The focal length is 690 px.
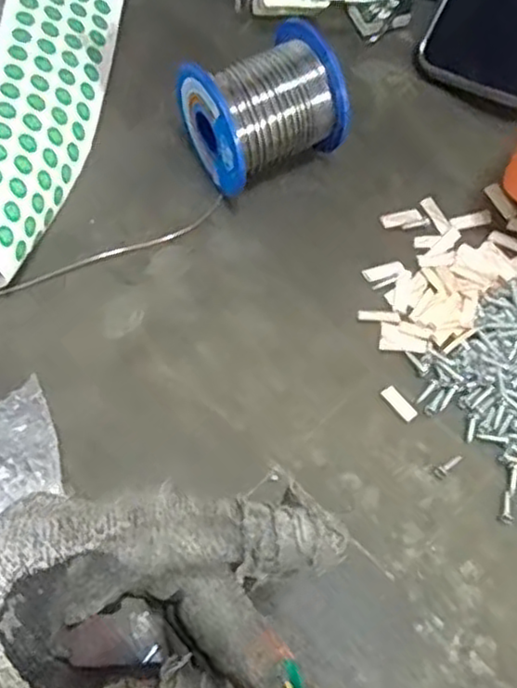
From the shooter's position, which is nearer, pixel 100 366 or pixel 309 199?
pixel 100 366

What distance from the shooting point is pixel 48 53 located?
0.355 metres

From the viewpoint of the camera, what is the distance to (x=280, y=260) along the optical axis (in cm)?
34.7

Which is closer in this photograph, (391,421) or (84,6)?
(391,421)

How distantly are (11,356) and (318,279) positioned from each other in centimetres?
15.2

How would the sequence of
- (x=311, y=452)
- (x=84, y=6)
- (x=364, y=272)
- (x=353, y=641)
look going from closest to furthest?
(x=353, y=641), (x=311, y=452), (x=364, y=272), (x=84, y=6)

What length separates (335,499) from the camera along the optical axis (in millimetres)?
298

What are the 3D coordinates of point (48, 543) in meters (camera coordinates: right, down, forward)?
(-0.053, 0.051, 0.170)

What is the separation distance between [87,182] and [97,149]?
0.020 meters

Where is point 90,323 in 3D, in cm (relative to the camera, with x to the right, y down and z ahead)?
(-8.0, -1.0, 32.5)

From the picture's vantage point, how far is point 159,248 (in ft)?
1.129

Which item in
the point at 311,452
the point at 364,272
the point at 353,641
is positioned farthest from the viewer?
the point at 364,272

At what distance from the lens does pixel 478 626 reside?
0.927 feet

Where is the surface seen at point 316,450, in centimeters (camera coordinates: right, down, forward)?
(2.5, 4.7, 30.7)

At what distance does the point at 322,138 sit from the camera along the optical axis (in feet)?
1.155

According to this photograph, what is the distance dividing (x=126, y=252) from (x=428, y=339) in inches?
5.94

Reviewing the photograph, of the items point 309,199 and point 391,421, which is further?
point 309,199

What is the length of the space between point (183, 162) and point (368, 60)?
124 mm

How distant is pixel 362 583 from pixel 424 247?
166 millimetres

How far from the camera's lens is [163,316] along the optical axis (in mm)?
328

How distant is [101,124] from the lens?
1.208 ft

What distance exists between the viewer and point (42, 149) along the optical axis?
1.088 ft

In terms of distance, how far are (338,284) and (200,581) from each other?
19.0cm
